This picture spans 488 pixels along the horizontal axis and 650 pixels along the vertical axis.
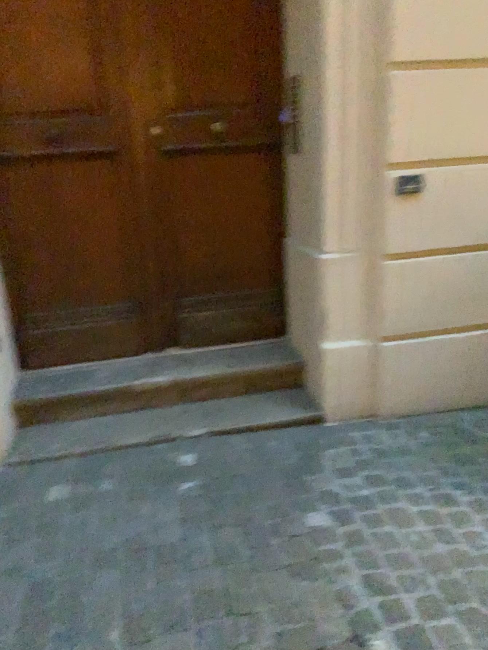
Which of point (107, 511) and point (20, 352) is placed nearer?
point (107, 511)

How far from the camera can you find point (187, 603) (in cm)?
170

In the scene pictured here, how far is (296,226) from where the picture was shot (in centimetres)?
275

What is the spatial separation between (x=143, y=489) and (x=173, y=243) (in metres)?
1.22

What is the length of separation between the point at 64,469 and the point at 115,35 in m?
1.88

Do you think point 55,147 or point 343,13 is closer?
point 343,13

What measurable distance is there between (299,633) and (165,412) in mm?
1314

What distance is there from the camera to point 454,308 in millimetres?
2661

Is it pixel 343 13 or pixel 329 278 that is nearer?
pixel 343 13

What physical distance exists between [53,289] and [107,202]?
0.50 metres

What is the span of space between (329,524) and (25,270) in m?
1.78

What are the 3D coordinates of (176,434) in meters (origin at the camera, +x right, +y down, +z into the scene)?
(-0.30, 0.49, 2.60)

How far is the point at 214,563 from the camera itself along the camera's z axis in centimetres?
186

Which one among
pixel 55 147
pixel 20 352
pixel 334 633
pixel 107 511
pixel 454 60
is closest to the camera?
pixel 334 633

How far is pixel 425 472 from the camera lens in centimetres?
232

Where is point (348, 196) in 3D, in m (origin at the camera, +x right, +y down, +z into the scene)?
(0.44, -0.54, 2.44)

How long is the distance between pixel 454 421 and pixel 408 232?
2.97ft

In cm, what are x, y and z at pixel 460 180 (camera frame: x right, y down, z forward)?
(92, -61, 246)

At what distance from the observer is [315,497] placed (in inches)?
85.7

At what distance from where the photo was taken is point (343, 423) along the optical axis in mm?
2702

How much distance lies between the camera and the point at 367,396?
2.72 metres

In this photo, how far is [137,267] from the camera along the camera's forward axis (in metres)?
2.88

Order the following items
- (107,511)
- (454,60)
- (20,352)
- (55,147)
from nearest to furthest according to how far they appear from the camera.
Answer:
(107,511) < (454,60) < (55,147) < (20,352)
